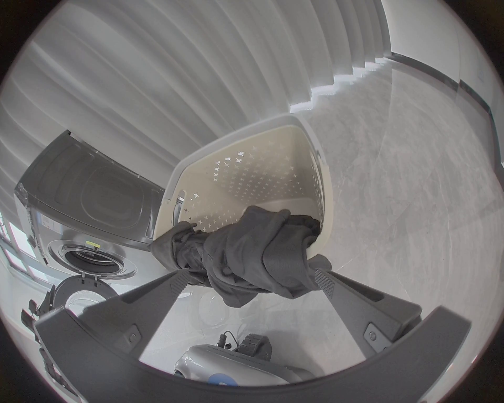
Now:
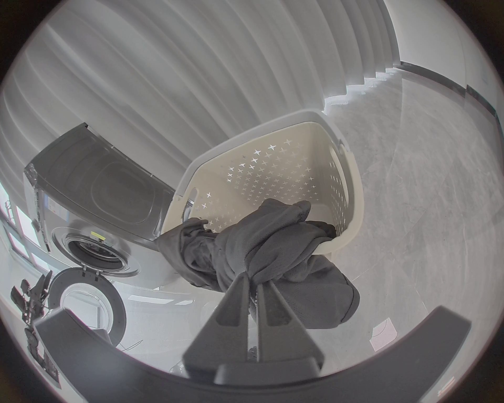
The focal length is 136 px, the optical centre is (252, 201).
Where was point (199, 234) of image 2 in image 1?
[189, 239]
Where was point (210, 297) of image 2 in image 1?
[205, 290]
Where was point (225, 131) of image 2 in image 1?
[209, 126]
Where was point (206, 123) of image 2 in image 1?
[190, 119]
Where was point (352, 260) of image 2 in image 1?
[335, 251]
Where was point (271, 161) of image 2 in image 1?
[255, 161]
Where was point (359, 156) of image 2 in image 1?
[344, 149]
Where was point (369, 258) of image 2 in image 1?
[352, 249]
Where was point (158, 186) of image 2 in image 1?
[146, 186]
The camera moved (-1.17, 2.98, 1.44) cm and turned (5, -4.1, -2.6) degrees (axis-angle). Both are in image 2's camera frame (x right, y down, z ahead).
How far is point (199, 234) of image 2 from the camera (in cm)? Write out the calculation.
In image 1: (189, 239)
Lens distortion: small
Corrected for the turn = (189, 239) rotated by (-5, 4.1, 2.6) degrees = (197, 248)
Parallax in y = 248 − 234 = 14 px
Pixels from centre = 248 − 201 = 47 px
Depth = (focal length × move down − pixels from centre × move ahead) ÷ parallax = (136 × 2.98 − 47 × 1.44) ÷ 14 = (405.28 − 67.68) ÷ 14 = 337.6 ÷ 14 = 24.1 cm
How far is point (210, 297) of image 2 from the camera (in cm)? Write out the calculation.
In image 1: (205, 290)
Lens distortion: too large to triangulate
Depth ≈ 51.8 cm
